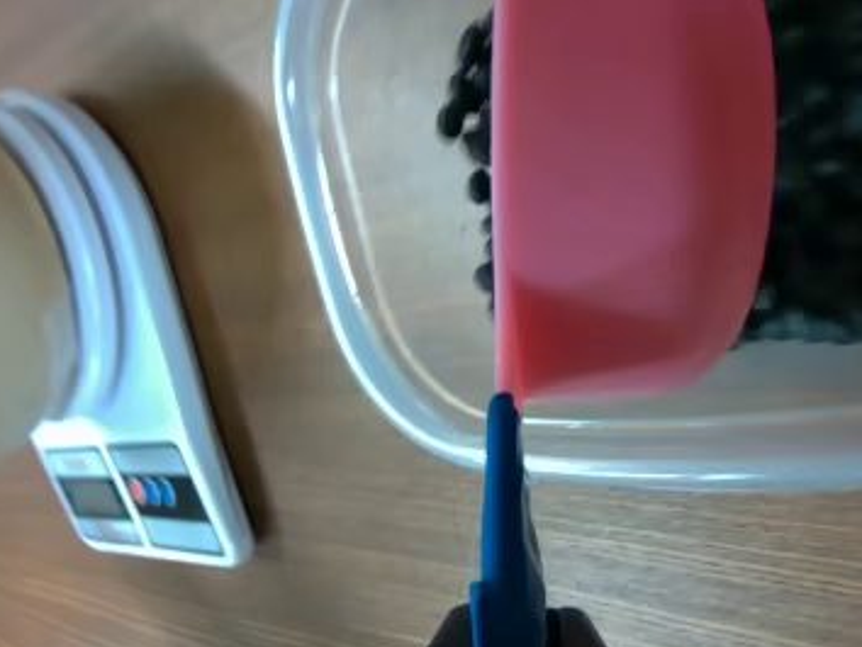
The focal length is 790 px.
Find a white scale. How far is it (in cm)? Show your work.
Pixel: (127, 451)
Edges: (21, 93), (163, 558)
Span in the image = √((163 − 21)² + (558 − 93)²) = 486 px
Physical span ≈ 21.7 cm
Depth = focal length × physical span ÷ span in the image = 790 × 21.7 ÷ 486 = 35.3 cm
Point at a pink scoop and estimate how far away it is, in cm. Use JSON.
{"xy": [631, 20], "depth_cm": 10.6}
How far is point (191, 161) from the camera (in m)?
0.31
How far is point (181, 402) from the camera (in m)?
0.32
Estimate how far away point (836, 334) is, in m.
0.15
